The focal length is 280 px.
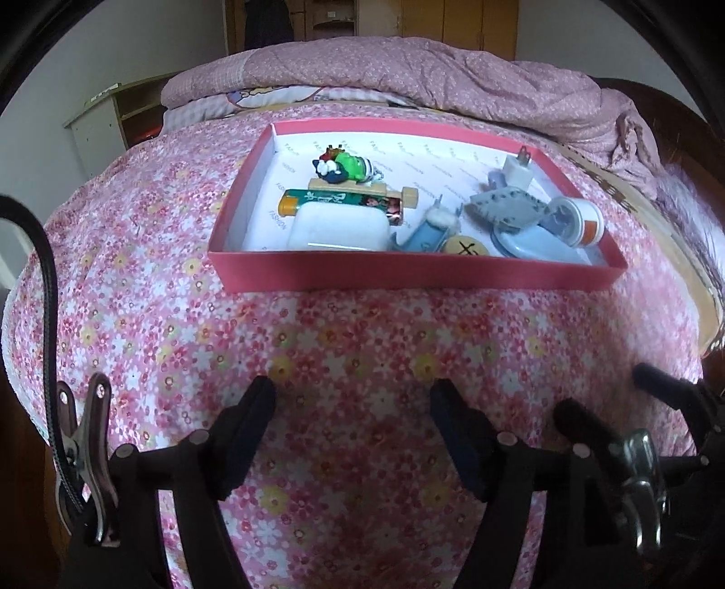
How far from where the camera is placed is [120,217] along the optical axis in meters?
0.17

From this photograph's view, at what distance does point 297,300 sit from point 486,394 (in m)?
0.11

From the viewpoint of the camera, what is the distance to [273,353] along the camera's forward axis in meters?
0.13

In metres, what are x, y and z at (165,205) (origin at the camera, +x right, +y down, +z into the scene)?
(-0.162, -0.091, 0.192)

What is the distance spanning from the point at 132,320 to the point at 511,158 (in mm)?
322

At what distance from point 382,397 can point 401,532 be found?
62mm

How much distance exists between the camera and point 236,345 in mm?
129

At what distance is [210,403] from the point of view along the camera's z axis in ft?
0.37

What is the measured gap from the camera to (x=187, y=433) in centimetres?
10.4

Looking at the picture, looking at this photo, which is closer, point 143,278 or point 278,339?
point 278,339

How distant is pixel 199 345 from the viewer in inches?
5.05

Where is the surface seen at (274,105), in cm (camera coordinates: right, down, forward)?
(-20.1, -53.8, 56.7)

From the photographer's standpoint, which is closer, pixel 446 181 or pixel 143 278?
pixel 143 278

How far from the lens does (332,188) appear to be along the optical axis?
17.5 cm

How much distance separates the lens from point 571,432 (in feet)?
0.30

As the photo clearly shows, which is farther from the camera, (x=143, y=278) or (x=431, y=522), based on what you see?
(x=143, y=278)

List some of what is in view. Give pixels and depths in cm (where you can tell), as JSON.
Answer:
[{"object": "shallow red box", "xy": [407, 277], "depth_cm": 13.8}, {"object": "white case", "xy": [342, 226], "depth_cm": 14.3}, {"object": "orange label", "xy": [591, 231]}, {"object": "green lighter", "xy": [340, 197], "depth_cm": 16.9}, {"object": "round wooden disc", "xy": [466, 248]}, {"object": "white plug", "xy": [516, 170], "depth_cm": 18.8}]

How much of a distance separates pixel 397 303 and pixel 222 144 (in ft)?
0.99
